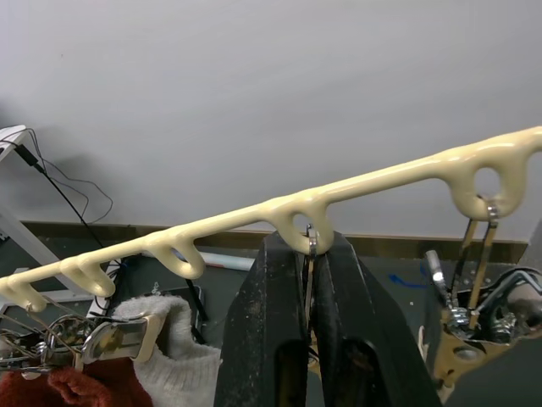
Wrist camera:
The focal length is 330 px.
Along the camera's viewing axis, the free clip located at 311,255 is 78 mm out.
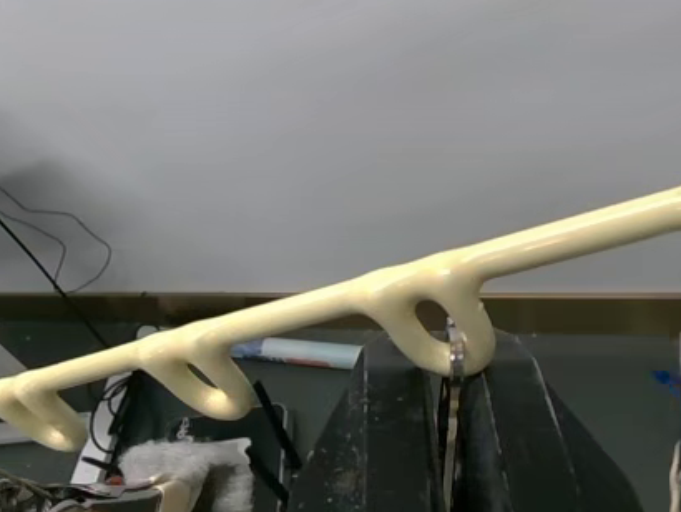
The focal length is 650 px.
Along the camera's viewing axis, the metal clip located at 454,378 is 77 mm out.
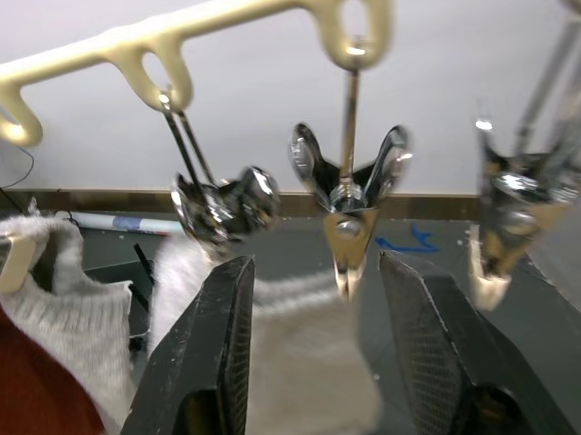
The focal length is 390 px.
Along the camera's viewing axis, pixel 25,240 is 147 mm out.
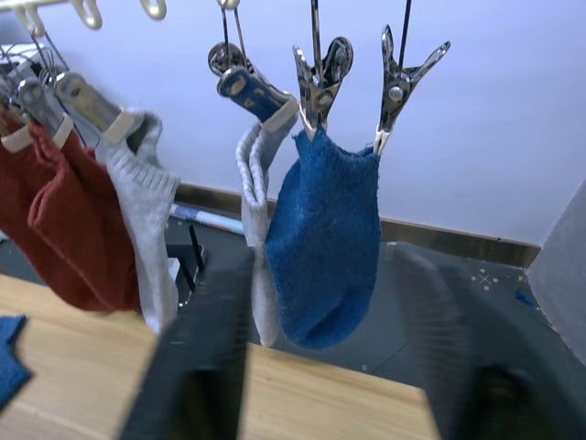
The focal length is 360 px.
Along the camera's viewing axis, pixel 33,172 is 244 mm out.
